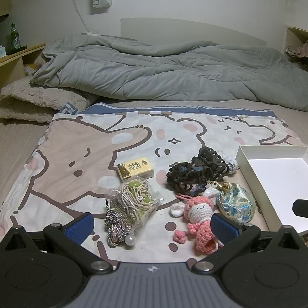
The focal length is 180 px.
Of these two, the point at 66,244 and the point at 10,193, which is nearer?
the point at 66,244

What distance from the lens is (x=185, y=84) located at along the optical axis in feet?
2.503

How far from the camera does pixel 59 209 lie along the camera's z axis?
0.324 meters

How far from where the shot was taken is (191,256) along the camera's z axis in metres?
0.259

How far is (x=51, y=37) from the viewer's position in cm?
91.0

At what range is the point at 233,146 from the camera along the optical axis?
0.506 meters

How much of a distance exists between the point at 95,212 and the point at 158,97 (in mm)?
583

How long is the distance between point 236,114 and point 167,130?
34.2cm

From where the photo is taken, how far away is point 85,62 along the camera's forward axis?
655mm

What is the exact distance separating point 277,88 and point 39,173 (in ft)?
3.957

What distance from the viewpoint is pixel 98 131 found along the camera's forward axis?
544mm

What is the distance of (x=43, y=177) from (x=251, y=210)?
489 millimetres

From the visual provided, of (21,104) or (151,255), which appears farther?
(21,104)

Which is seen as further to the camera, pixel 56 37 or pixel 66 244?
pixel 56 37

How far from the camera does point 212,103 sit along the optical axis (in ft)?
2.516

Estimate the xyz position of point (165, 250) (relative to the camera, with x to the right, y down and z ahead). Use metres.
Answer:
(0.021, 0.163, 0.269)

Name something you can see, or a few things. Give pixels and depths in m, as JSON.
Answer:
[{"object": "cartoon bedsheet", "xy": [69, 151], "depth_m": 0.475}]

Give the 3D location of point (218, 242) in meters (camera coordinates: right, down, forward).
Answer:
(0.108, 0.145, 0.254)
